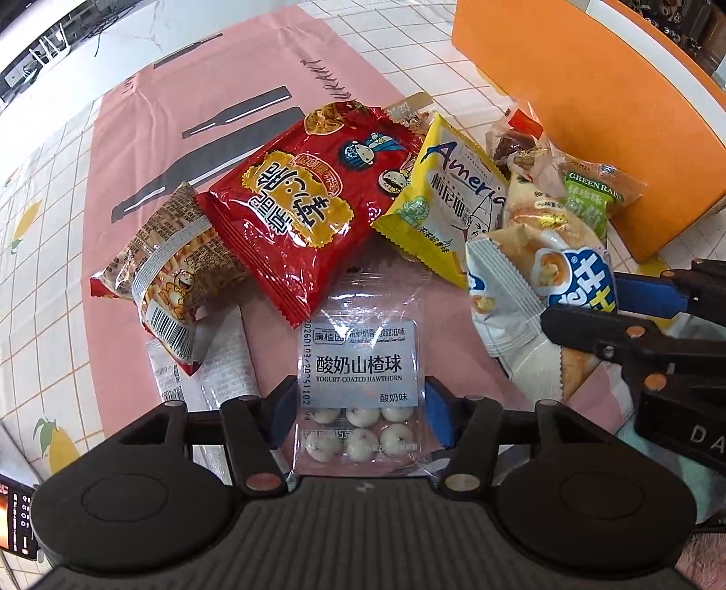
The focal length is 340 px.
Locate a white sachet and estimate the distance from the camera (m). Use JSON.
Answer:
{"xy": [204, 363], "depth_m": 0.164}

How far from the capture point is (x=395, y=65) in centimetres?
26.4

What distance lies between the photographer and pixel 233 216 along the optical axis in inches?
6.32

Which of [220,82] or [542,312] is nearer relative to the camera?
[542,312]

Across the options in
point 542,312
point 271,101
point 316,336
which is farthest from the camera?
point 271,101

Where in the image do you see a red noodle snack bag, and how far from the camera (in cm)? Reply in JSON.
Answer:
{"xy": [309, 213], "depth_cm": 15.7}

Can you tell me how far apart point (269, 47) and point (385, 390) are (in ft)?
1.200

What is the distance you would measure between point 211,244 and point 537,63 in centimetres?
27.2

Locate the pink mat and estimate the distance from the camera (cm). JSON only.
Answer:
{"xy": [204, 114], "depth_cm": 24.6}

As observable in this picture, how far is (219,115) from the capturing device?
0.799 feet

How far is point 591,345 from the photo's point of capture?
0.106 meters

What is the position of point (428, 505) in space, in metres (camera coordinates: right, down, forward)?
(0.012, 0.037, 0.054)

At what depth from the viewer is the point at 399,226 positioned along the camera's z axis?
15.1 centimetres

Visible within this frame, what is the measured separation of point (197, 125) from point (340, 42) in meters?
0.176

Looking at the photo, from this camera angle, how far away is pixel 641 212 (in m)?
0.169

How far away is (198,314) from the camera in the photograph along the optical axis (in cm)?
17.8

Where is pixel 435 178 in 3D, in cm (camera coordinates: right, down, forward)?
(3.4, -6.0, 15.2)

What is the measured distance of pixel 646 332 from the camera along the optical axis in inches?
3.34

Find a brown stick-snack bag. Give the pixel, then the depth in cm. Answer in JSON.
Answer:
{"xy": [173, 272], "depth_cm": 13.7}

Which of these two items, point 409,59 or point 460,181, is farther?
point 409,59

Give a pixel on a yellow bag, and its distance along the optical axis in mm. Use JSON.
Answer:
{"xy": [449, 200], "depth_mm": 157}

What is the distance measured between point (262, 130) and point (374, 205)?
14.2 cm

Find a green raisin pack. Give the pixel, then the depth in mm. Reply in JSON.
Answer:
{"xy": [590, 200], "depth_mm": 159}
